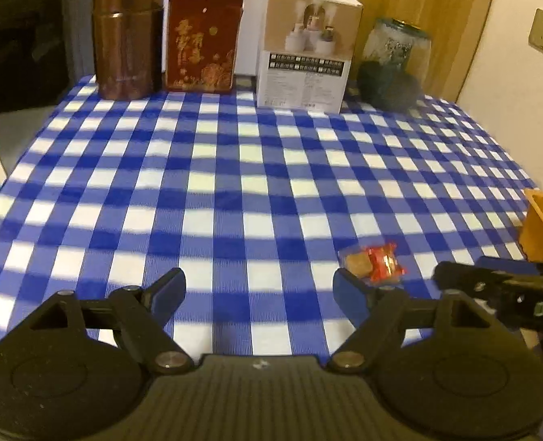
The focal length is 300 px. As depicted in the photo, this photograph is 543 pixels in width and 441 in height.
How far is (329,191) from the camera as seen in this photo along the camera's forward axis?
1.048ft

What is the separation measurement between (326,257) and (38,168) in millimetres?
324

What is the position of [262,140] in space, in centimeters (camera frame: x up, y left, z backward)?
(10.0, 1.1, -36.6)

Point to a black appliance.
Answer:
(26, 25)

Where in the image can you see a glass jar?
[394,65]

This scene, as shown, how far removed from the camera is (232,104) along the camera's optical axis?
420mm

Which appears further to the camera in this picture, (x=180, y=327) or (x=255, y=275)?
(x=255, y=275)

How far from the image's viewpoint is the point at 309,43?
0.358 meters

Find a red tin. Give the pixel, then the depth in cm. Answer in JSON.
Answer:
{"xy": [203, 41], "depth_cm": 36.7}

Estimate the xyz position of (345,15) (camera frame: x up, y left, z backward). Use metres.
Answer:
(0.271, -0.103, -0.327)

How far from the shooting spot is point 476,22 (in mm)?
456

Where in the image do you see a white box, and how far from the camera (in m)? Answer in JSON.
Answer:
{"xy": [309, 49], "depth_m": 0.365}

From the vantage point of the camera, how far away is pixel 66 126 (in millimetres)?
325

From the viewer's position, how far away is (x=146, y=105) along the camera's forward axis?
1.267 ft

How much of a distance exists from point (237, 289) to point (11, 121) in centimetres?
73.7

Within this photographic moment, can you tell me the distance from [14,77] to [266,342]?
752 millimetres

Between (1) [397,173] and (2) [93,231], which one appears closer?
(2) [93,231]

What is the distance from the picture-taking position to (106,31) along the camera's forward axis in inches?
12.16

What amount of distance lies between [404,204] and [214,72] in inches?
12.76

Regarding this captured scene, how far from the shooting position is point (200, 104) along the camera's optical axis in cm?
40.8

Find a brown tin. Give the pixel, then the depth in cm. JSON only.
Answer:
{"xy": [127, 41], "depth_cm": 32.9}

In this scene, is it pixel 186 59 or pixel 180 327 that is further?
pixel 186 59
